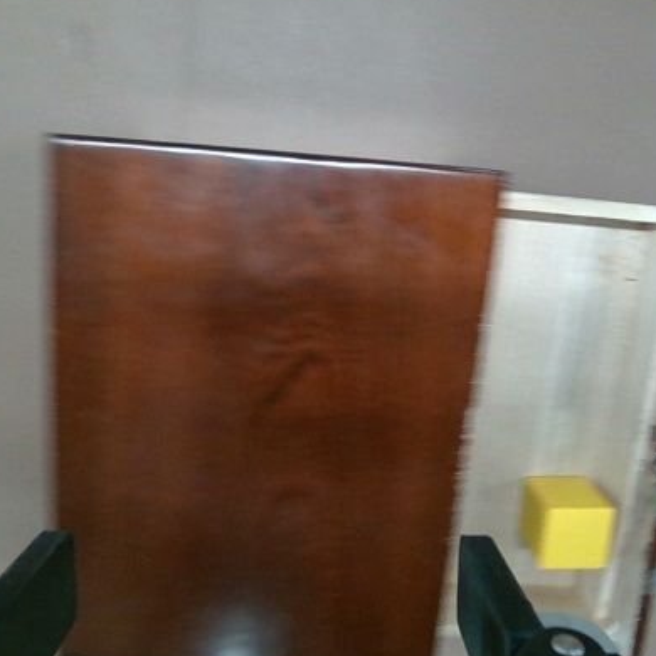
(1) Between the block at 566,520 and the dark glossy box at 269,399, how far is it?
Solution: It comes to 9.4 in.
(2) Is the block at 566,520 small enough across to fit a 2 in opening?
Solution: no
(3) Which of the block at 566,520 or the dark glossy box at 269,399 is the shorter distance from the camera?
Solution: The dark glossy box is closer to the camera.
